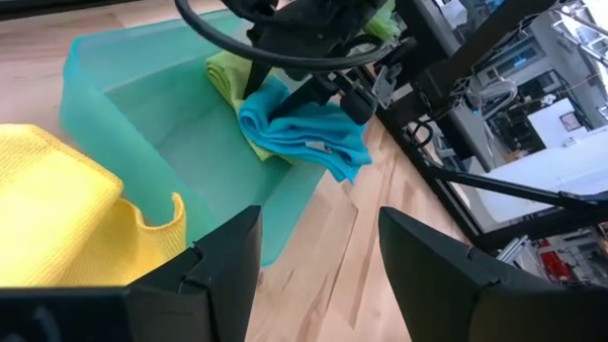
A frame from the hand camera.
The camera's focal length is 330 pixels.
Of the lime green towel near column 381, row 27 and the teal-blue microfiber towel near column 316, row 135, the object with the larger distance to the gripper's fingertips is the lime green towel.
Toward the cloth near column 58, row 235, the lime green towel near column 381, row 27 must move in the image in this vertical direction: down.
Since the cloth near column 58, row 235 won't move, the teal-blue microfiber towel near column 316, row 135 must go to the left in the image to meet it.
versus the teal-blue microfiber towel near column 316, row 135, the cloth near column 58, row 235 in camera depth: closer
